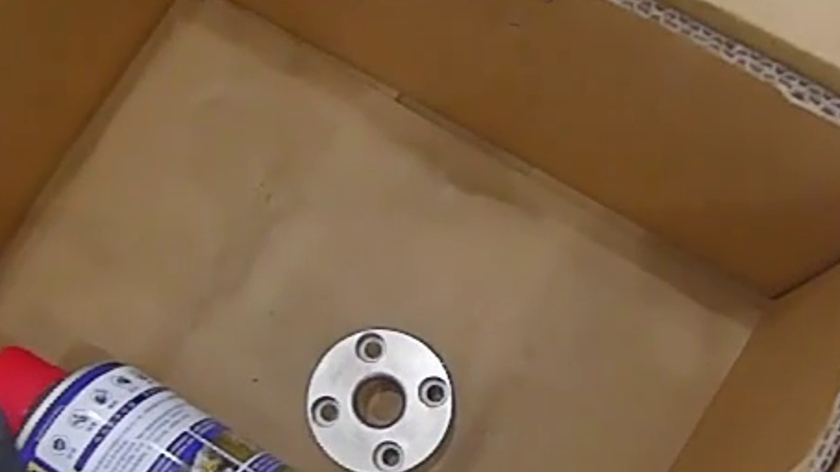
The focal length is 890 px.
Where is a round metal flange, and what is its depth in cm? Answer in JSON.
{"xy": [380, 404], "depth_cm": 35.1}
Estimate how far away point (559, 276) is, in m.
0.358
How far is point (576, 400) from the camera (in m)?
0.351
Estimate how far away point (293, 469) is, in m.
0.322
